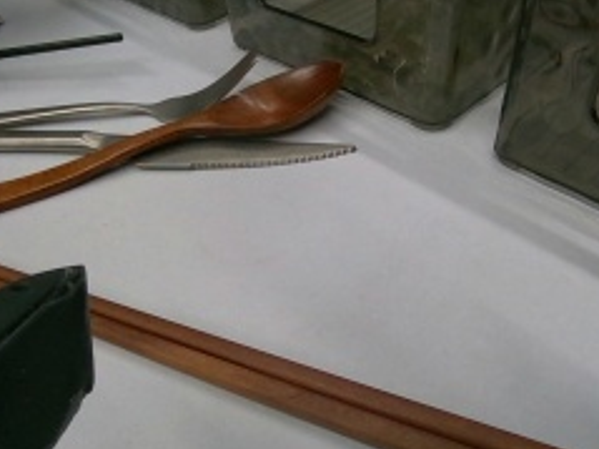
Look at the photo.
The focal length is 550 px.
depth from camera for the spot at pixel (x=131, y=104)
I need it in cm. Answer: Somewhere near 27.9 cm.
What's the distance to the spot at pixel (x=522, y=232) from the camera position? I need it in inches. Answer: The camera is 7.7 in from the spot at pixel (x=522, y=232).
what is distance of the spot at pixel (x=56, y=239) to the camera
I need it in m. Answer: Maybe 0.217 m.
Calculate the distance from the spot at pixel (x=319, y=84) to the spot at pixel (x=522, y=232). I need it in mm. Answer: Approximately 112 mm.
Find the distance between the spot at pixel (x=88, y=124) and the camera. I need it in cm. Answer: I'd say 27.5 cm.
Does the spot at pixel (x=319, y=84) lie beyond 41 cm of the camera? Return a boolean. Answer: False
